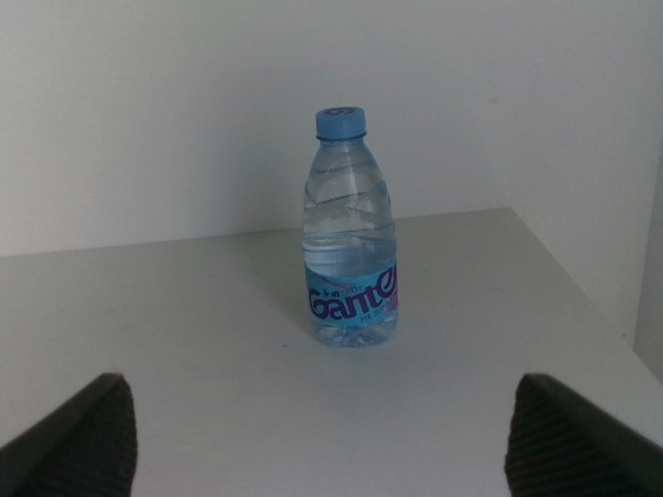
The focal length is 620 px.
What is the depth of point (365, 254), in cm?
40.9
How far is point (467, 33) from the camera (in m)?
0.562
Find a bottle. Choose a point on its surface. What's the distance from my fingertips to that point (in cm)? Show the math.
Where the fingertips would meet: pixel (326, 413), depth ≈ 11.9 cm
Bottle: pixel (348, 216), depth ≈ 40.2 cm
Forward = object depth - fingertip depth = 40.2 - 11.9 = 28.3 cm
Right of the fingertips ≈ 3.0 cm
Down from the fingertips ≈ -5.2 cm
Total distance = √(forward² + right² + down²) = √(28.3² + 3.0² + (-5.2)²) = 28.9 cm
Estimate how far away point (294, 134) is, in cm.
60.4
